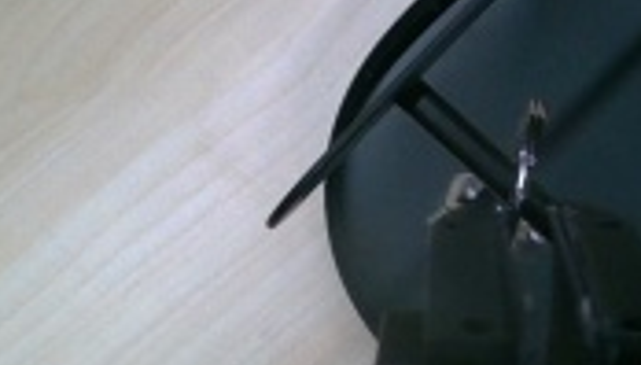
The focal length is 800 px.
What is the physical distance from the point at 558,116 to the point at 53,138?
0.590ft

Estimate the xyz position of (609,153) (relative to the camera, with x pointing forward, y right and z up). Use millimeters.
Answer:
(279, 105, 11)

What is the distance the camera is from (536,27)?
0.924ft

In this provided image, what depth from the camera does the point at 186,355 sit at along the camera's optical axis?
295 millimetres

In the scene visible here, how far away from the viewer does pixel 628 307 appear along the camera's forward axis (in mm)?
80

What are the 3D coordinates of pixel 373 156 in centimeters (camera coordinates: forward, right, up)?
(28.7, 2.0, 0.9)

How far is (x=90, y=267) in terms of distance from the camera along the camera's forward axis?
0.983 ft

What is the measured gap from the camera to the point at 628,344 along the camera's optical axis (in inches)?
2.92

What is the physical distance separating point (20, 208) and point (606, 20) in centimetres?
21.9

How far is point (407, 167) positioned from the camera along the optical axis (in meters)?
0.286

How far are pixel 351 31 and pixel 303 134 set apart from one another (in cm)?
4.1

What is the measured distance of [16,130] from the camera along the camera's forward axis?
303mm

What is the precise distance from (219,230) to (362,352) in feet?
0.221

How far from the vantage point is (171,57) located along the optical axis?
29.8cm

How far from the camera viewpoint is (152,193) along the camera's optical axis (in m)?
0.298

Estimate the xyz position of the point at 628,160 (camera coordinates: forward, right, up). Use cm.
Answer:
(27.8, 11.2, 0.8)

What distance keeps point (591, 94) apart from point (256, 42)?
0.122 m

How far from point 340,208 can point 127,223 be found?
7.6 cm
